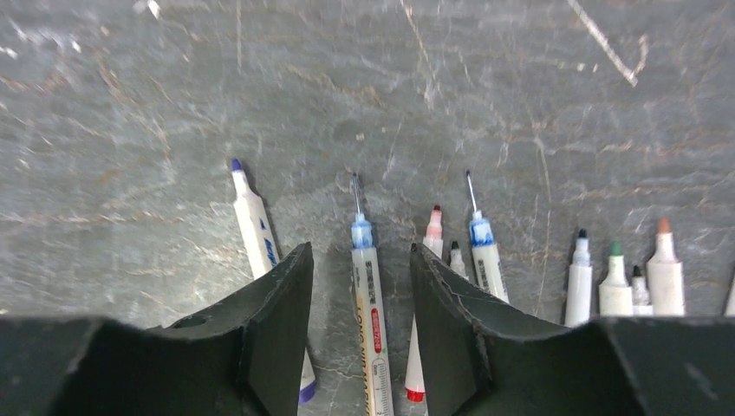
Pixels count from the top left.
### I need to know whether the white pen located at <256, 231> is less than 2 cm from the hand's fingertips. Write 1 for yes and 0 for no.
0

